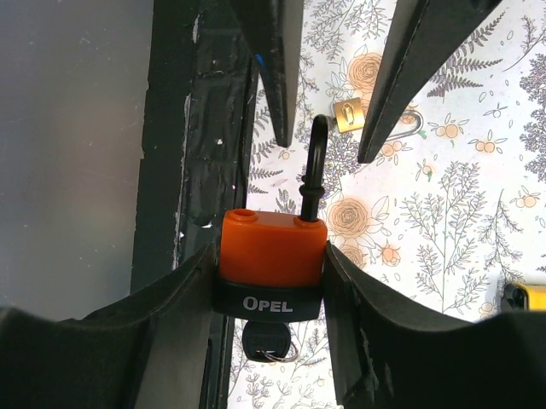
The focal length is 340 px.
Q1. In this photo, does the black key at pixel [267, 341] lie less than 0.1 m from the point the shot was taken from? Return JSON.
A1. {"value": false}

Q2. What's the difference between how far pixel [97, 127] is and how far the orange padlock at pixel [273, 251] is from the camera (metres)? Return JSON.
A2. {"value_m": 0.272}

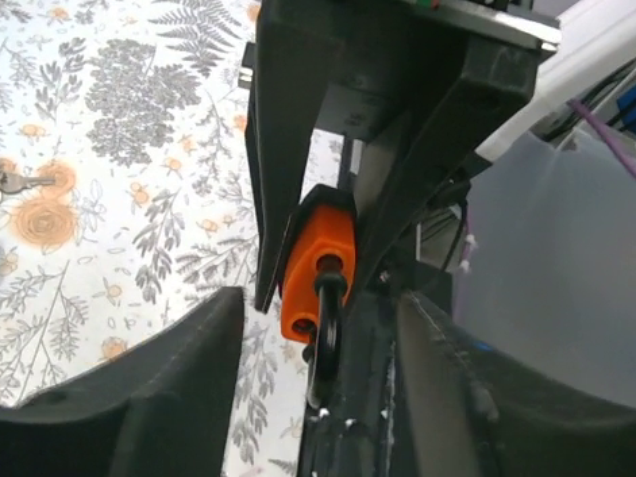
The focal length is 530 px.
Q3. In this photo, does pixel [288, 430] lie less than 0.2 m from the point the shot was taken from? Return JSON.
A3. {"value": false}

